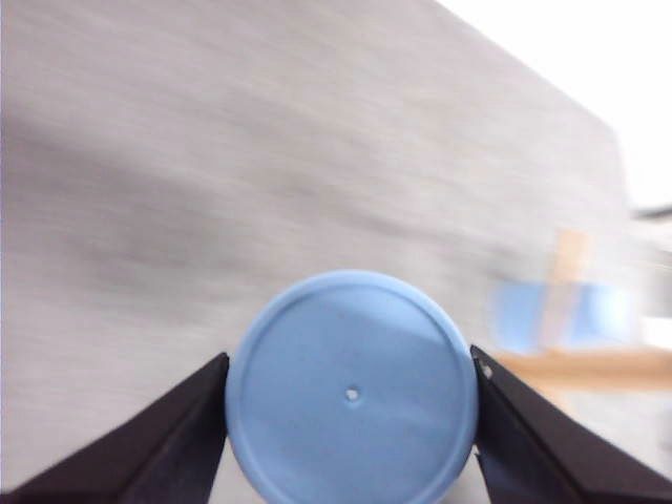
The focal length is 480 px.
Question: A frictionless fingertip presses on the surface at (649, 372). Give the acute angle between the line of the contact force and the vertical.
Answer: 88 deg

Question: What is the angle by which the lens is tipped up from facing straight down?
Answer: 41 deg

